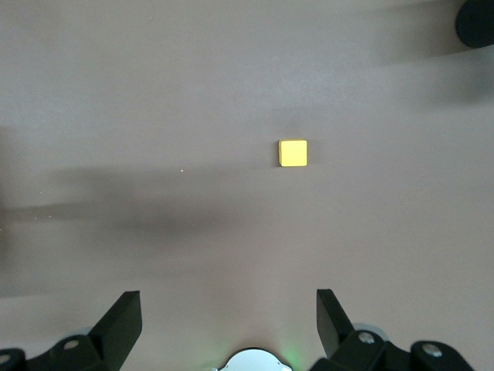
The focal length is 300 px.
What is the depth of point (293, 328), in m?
0.71
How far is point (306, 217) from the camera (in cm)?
65.2
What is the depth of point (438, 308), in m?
0.70
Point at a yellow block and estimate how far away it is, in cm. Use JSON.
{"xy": [292, 148], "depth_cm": 57.6}
